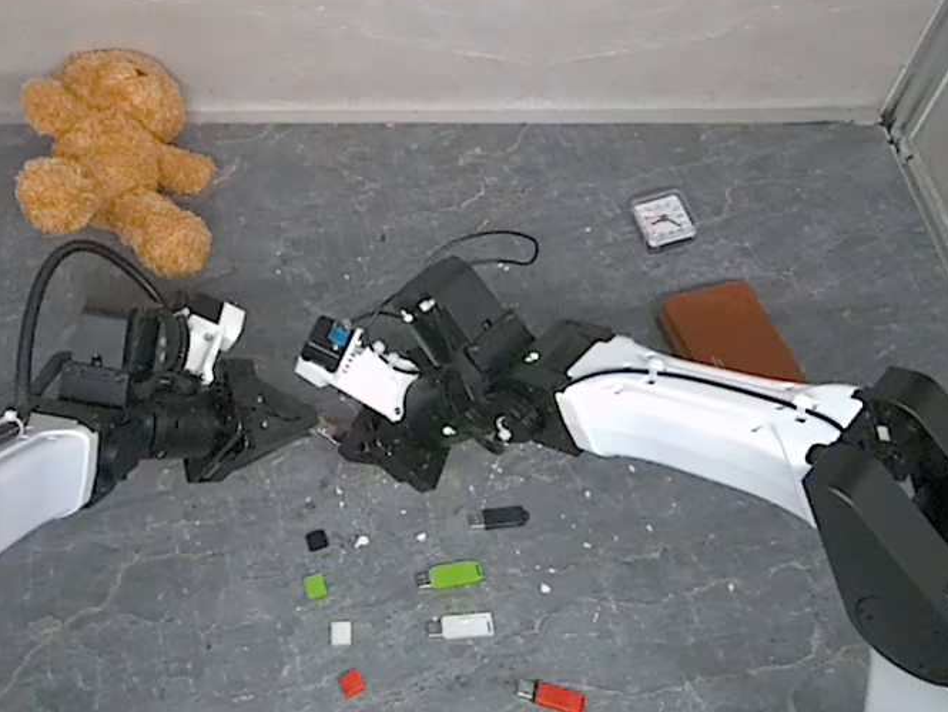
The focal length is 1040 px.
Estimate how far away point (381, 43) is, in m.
1.183
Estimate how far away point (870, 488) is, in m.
0.487
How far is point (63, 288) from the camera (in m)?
1.080
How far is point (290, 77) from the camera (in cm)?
122.6
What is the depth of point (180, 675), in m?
0.837
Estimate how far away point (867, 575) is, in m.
0.497
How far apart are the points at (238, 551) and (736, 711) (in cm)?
42.4
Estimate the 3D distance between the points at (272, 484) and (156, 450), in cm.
17.0
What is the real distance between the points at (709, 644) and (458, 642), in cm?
20.7
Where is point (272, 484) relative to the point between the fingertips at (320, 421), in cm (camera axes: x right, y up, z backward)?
-4.5, -6.9, -5.9
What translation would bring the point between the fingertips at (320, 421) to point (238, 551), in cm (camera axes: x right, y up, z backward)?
-7.2, -11.8, -2.6
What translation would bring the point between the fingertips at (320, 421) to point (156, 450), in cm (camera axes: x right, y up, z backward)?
-12.3, -0.6, 7.8
